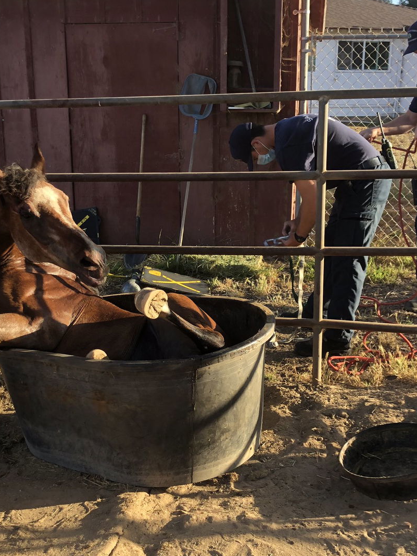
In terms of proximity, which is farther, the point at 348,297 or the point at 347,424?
the point at 348,297

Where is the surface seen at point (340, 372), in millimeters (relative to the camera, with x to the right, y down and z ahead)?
(914, 658, 4373)

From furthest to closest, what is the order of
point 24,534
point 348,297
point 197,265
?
point 197,265 → point 348,297 → point 24,534

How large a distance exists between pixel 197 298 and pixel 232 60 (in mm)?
5952

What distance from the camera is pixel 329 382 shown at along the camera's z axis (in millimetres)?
4270

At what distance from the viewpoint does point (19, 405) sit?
314cm

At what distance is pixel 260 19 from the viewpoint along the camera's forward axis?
882 centimetres

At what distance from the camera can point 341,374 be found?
4353 millimetres

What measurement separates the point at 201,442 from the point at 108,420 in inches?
18.4

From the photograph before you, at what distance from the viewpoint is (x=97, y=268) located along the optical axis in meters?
3.27

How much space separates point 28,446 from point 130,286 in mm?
2655

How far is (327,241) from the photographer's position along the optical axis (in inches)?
203

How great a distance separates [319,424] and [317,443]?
20 cm

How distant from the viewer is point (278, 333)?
5.45 metres

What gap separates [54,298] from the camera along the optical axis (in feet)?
11.5

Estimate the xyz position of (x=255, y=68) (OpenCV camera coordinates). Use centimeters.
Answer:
(65, -292, 895)

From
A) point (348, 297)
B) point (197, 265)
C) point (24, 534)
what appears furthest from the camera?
point (197, 265)

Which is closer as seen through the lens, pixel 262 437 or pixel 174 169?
pixel 262 437

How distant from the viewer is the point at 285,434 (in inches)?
142

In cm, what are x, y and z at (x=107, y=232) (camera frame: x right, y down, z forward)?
(-144, -64, 892)

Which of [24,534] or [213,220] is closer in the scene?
[24,534]

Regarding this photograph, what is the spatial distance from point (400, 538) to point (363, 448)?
69 centimetres

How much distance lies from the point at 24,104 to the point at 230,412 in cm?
234
